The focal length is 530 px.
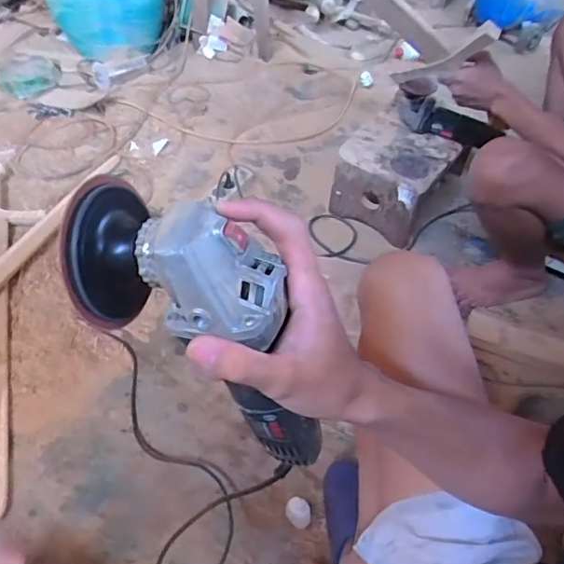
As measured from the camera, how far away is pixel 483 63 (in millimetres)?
943

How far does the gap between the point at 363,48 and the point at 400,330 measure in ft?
5.444

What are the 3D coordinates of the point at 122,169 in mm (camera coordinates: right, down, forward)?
(-440, -311, 1462)

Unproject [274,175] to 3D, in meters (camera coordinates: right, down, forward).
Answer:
(-0.021, -0.295, 1.470)

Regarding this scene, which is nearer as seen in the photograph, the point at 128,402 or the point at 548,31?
the point at 128,402

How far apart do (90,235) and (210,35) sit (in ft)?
5.972

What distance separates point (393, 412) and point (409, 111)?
105.8cm

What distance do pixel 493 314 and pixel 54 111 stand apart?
137.0cm

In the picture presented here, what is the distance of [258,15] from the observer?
2004 millimetres

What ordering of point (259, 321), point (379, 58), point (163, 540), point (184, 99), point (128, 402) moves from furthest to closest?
point (379, 58) > point (184, 99) > point (128, 402) > point (163, 540) > point (259, 321)

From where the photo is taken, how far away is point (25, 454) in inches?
36.57

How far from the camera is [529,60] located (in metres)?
2.051

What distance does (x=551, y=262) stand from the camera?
3.907ft

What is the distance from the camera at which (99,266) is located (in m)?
0.318

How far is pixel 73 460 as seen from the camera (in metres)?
0.929

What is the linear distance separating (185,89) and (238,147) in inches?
13.93

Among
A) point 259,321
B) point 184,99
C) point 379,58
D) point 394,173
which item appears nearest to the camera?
point 259,321

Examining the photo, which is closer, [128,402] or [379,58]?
[128,402]

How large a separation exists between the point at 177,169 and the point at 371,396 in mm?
1246

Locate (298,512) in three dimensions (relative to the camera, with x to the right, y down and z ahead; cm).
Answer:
(2.7, 37.1, 85.1)

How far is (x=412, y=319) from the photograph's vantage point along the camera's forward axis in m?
0.578

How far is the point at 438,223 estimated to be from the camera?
1.386 m

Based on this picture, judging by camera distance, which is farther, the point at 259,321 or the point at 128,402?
the point at 128,402
